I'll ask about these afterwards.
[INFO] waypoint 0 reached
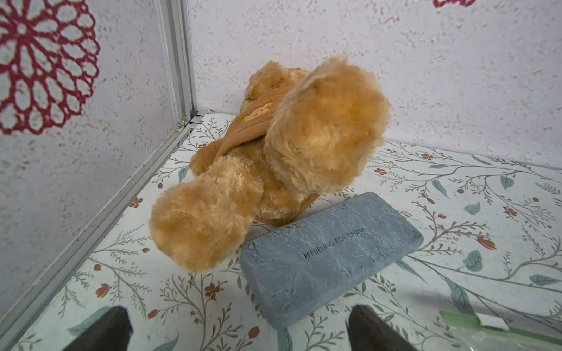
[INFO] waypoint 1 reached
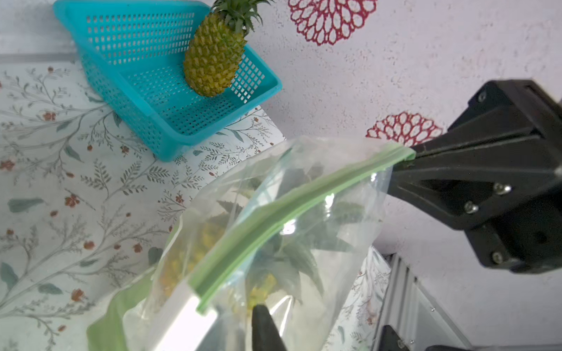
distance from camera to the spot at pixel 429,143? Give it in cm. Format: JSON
{"value_cm": 14.7}

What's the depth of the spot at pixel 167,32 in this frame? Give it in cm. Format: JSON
{"value_cm": 48.5}

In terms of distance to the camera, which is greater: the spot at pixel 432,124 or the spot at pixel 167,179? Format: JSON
{"value": "spot at pixel 432,124"}

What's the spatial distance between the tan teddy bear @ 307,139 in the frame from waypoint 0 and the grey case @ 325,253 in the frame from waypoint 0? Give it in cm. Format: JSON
{"value_cm": 11.9}

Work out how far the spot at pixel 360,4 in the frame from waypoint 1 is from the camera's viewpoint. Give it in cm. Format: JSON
{"value_cm": 53.4}

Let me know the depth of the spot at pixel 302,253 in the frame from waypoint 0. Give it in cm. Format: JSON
{"value_cm": 20.2}

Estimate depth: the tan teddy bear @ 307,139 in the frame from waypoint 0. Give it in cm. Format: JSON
{"value_cm": 12.0}

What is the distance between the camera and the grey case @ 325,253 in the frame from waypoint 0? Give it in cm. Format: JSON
{"value_cm": 20.6}

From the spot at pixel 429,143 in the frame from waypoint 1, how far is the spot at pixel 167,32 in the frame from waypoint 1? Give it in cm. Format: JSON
{"value_cm": 54.3}

